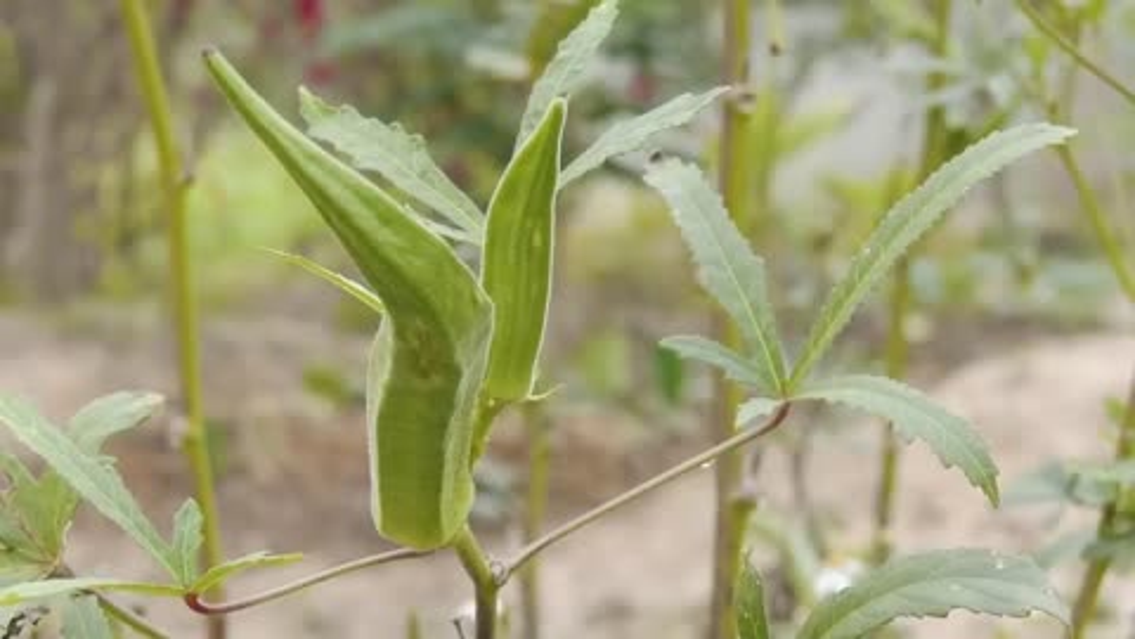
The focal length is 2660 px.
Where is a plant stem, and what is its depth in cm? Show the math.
Pixel: (646, 488)
Edges: (504, 566), (788, 410)
Apparent span = √((788 - 504)² + (566 - 410)²) = 324 px
Real span ≈ 8.9 cm
Depth = focal length × real span / apparent span = 2660 × 8.9 / 324 = 73.1 cm
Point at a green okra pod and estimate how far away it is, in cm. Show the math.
Pixel: (405, 341)
Edges: (216, 53), (467, 517)
Apparent span = √((467 - 216)² + (517 - 53)²) = 528 px
Real span ≈ 13.0 cm
Depth = focal length × real span / apparent span = 2660 × 13.0 / 528 = 65.5 cm
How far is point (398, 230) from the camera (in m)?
0.637
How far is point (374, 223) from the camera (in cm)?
63.4
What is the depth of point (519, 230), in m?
0.676
